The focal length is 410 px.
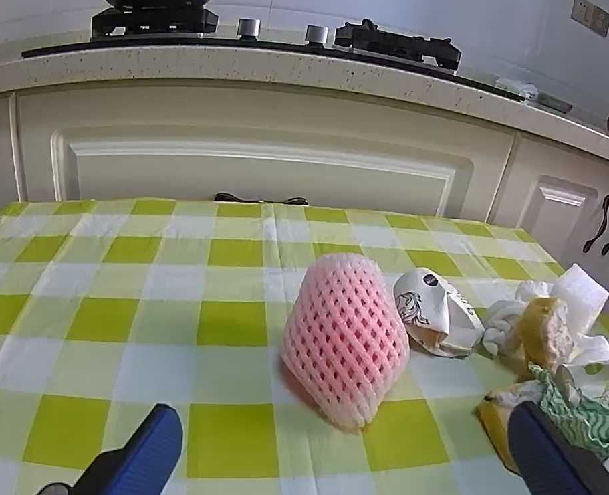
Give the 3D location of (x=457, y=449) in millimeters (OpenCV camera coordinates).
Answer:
(103, 137, 243)

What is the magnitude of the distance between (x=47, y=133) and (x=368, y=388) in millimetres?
530

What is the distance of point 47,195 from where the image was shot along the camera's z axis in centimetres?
52.4

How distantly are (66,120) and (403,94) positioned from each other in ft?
1.473

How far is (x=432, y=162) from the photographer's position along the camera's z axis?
0.584 m

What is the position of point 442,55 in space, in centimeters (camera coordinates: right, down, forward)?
(24.7, -36.8, 69.0)

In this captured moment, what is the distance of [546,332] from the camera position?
0.276 metres

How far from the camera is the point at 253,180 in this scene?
0.566 metres

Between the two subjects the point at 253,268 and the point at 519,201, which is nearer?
the point at 253,268

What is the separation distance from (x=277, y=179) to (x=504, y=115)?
1.097 feet

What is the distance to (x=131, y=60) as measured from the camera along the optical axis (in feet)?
1.428

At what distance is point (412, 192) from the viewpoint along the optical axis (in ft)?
1.970

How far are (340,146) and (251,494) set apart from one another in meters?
0.457

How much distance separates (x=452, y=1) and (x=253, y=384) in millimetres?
1122

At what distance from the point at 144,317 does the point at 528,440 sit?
1.015 ft

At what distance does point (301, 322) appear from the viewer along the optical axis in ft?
0.892

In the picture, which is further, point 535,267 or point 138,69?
point 535,267

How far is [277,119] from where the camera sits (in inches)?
20.65

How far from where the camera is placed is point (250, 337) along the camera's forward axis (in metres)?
0.323

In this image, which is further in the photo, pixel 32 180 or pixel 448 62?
pixel 448 62

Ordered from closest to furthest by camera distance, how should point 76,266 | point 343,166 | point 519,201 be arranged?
point 76,266 → point 343,166 → point 519,201

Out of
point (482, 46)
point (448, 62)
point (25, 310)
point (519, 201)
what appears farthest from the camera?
point (482, 46)

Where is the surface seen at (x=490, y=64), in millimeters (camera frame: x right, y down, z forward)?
(527, -556, 1046)
